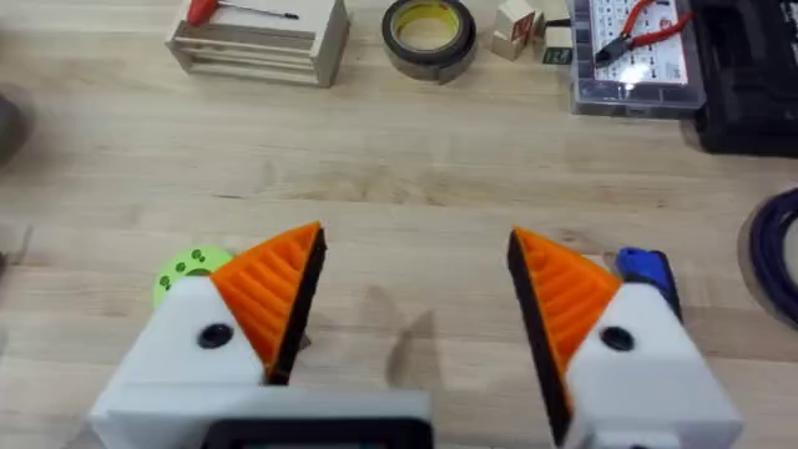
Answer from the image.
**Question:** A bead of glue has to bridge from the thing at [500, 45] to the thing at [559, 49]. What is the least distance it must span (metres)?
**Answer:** ~0.02 m

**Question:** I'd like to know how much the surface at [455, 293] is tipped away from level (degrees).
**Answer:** ~0°

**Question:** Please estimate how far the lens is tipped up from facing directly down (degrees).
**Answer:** ~21°

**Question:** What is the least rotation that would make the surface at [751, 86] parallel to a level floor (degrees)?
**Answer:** ~4°

